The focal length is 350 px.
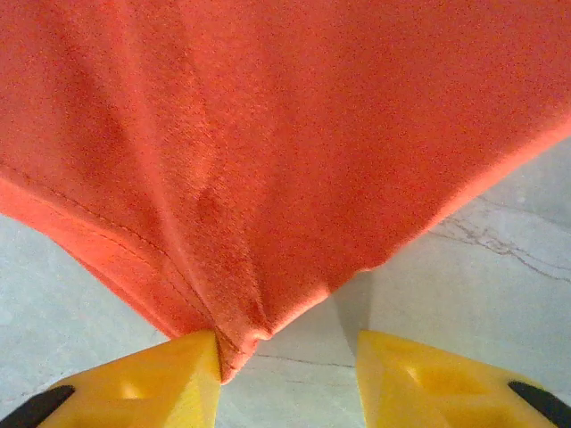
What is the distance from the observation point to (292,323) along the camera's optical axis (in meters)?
0.09

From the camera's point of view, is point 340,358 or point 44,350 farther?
point 44,350

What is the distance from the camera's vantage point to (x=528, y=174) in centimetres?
6.6

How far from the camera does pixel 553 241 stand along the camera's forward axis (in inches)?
2.76

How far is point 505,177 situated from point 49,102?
9.6cm

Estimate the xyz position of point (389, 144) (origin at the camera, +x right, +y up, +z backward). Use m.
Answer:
(0.022, 0.014, -0.070)

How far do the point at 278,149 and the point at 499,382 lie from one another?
0.199ft

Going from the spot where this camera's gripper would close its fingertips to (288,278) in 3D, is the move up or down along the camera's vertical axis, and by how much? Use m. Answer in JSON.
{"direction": "up", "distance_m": 0.020}

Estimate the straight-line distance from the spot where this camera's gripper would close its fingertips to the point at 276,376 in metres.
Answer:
0.02

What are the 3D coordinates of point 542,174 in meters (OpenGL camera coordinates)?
(0.049, 0.008, -0.065)

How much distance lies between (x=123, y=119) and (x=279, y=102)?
35mm

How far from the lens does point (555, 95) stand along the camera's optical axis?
2.32 inches

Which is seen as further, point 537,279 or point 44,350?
point 44,350

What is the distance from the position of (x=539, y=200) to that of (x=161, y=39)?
3.11 inches

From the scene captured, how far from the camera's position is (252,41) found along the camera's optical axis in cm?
6.5

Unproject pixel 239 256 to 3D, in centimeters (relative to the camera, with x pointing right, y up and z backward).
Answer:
(-1.0, -1.0, -8.2)

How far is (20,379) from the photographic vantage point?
12.7 centimetres

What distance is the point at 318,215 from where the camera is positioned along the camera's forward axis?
0.253 feet

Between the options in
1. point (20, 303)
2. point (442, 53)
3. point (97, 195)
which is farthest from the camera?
point (20, 303)

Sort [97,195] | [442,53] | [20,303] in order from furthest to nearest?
[20,303], [97,195], [442,53]

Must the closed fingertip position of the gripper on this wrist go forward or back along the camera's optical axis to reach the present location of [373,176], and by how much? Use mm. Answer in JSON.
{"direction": "back", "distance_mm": 20}

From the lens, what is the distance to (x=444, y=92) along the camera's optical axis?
0.06 metres

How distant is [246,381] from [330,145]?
0.246 feet

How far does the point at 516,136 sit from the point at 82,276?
11.0 centimetres

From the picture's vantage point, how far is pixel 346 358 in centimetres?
9.4

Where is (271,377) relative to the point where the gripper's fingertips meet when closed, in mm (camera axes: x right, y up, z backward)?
(-4, -13, -10)
